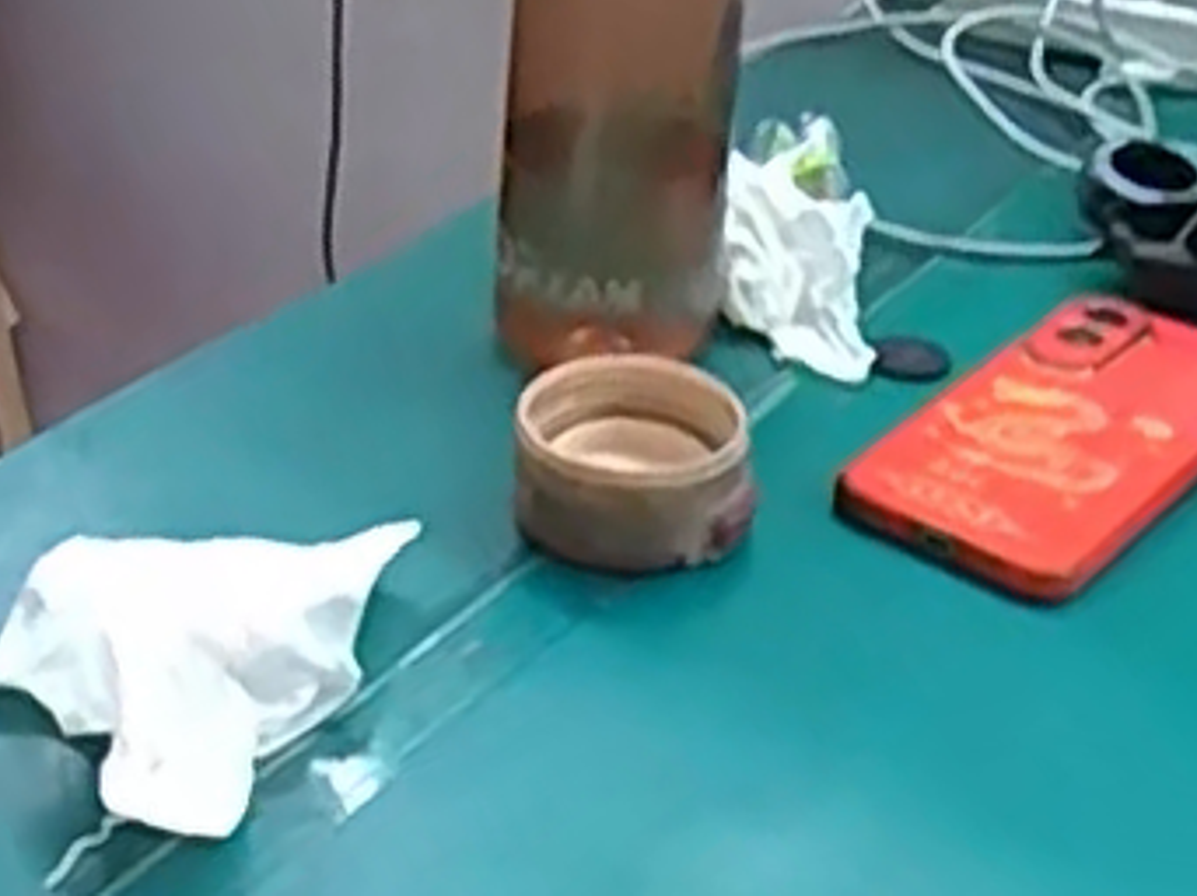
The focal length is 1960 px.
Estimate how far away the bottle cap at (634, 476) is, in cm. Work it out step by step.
Edges: (513, 467), (753, 466)
Actual span ≈ 7.2 cm
Apparent span = sqrt((753 - 513)^2 + (467 - 466)^2) = 240 px
Distance from the camera = focal length * actual span / apparent span = 1960 * 7.2 / 240 = 58.8 cm
